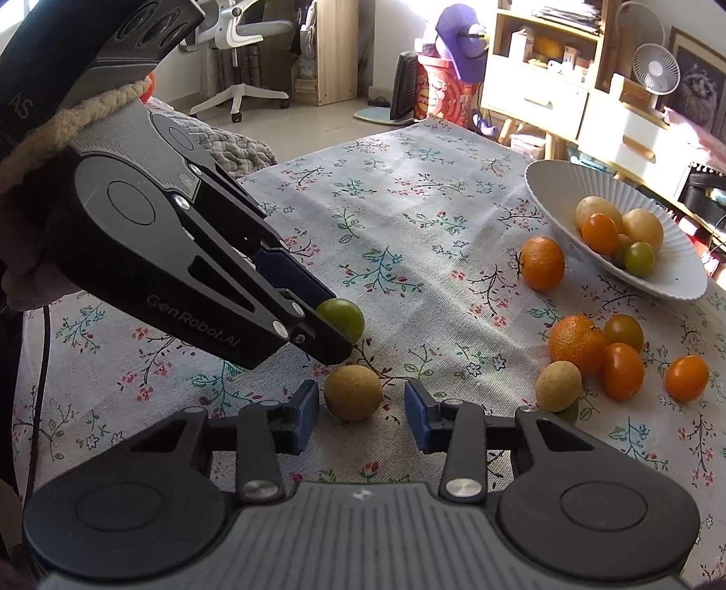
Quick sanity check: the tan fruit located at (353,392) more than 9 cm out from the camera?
Yes.
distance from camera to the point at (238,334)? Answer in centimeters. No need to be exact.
About 9 cm from the camera.
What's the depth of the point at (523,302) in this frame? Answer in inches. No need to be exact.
Approximately 9 in.
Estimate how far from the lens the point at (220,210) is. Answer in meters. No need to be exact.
0.15 m, roughly.
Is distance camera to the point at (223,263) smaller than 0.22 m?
Yes.
